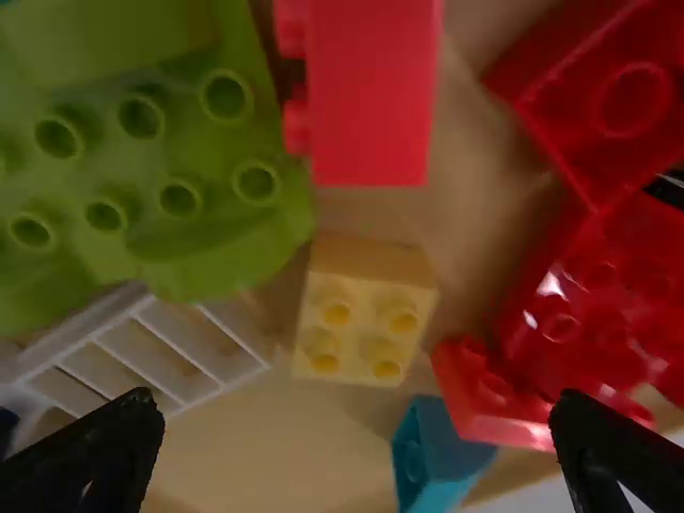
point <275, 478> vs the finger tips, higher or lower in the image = lower
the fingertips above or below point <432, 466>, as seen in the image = above
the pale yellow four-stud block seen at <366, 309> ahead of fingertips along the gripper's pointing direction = 1.8 cm
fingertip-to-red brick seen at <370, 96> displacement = right by 0.3 cm, then up by 6.7 cm, then forward by 0.2 cm
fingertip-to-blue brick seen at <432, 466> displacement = right by 2.6 cm, then down by 4.6 cm, then forward by 2.1 cm
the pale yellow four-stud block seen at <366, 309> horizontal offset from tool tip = right by 0.3 cm
